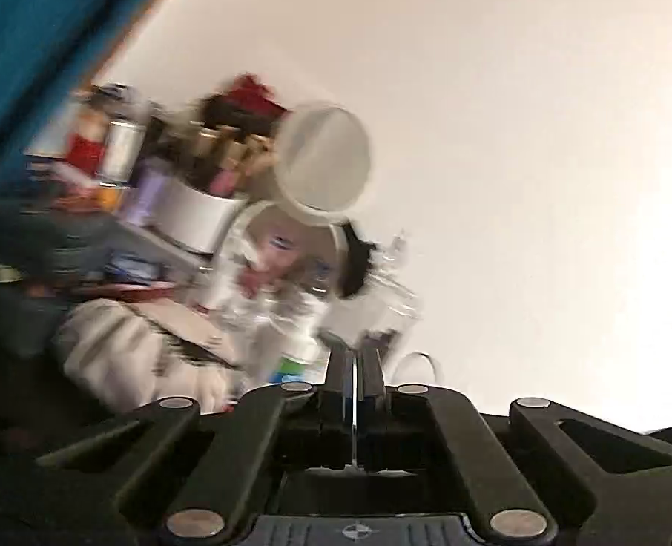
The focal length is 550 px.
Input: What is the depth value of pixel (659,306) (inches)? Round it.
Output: 48
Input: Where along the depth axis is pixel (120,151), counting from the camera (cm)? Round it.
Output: 73
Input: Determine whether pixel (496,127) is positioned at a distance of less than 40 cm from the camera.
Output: No.
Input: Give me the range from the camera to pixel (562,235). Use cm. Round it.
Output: 116
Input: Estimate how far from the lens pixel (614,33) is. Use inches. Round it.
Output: 44
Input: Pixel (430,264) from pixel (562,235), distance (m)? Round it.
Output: 0.32
